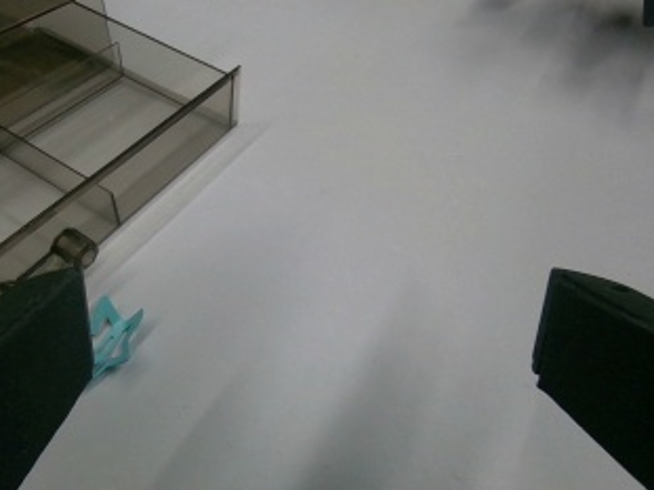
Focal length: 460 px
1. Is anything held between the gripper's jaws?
No, the space between them is empty.
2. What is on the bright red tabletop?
The surface is white or pale grey, not red.
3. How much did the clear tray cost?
The photo can't show what it cost.
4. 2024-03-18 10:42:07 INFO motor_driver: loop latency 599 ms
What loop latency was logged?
599 ms
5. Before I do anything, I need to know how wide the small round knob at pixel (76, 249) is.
Approximately 14mm.
